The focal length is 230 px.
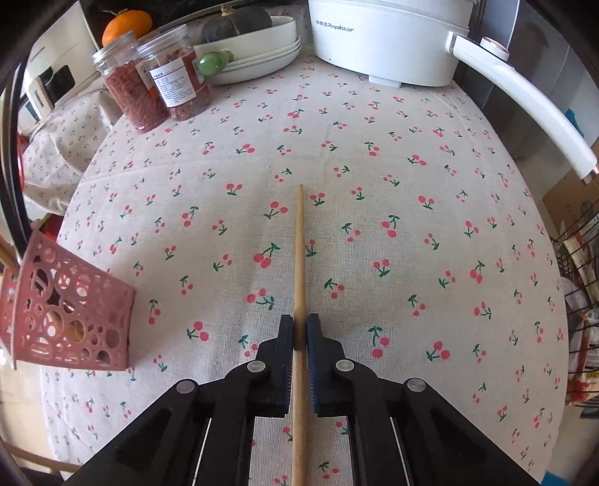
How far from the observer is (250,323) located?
131 mm

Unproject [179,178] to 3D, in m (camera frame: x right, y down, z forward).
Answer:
(-0.109, -0.076, 0.177)

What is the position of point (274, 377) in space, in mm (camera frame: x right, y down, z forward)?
(-10, 41, 75)

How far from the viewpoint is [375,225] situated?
148mm

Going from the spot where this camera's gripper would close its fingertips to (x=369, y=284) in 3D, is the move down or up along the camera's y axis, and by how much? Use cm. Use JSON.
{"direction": "up", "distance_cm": 2.4}

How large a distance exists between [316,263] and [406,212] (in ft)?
0.248

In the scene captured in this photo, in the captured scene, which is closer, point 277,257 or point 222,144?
point 277,257

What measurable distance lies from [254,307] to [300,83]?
0.261 m

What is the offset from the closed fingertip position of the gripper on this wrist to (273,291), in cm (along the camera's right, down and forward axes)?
(-1.8, -1.9, 0.8)

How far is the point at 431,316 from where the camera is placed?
124mm

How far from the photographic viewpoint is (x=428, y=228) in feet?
0.475

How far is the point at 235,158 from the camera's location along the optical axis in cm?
17.8

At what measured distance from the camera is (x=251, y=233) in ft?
0.500

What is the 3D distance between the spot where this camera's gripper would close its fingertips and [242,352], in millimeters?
39

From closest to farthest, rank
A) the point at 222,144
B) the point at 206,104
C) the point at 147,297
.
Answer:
the point at 147,297, the point at 222,144, the point at 206,104

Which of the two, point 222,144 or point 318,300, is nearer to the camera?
point 318,300

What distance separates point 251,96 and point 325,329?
259 millimetres

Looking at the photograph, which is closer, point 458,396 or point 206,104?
point 458,396

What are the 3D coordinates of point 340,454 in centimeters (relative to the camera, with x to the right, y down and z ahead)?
(2.3, 11.1, 9.8)

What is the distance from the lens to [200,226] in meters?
0.158

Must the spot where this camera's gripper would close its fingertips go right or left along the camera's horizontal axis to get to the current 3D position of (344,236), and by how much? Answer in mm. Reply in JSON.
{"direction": "right", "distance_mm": 27}

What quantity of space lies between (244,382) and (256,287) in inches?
2.95

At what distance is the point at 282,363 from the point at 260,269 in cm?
7.2

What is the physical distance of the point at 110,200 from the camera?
0.586 ft

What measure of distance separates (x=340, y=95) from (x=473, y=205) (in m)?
0.181

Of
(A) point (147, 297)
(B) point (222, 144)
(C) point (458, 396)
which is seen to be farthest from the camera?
(B) point (222, 144)

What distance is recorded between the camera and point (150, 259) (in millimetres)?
152
